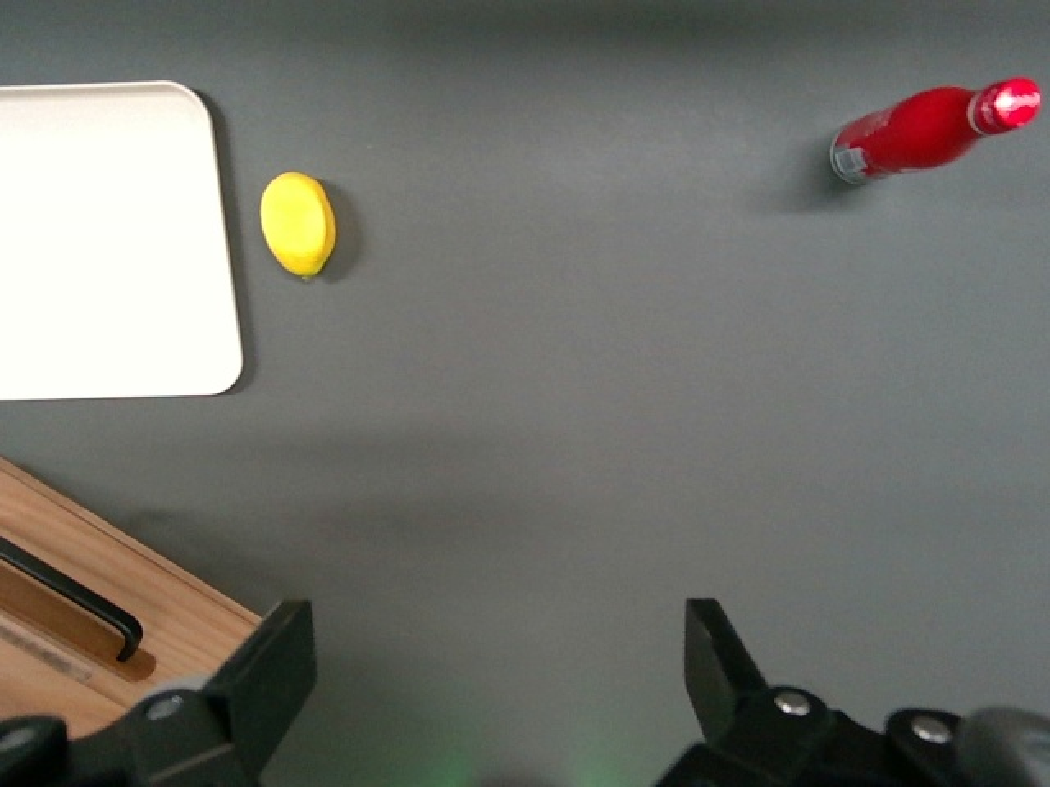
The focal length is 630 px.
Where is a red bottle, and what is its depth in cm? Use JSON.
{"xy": [924, 131], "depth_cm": 41.4}
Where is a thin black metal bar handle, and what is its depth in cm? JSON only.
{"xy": [12, 553], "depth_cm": 48.6}
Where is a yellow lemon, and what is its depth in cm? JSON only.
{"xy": [297, 217], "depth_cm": 51.4}
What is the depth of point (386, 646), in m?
0.648
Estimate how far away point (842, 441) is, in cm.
59.5
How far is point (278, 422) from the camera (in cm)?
59.6
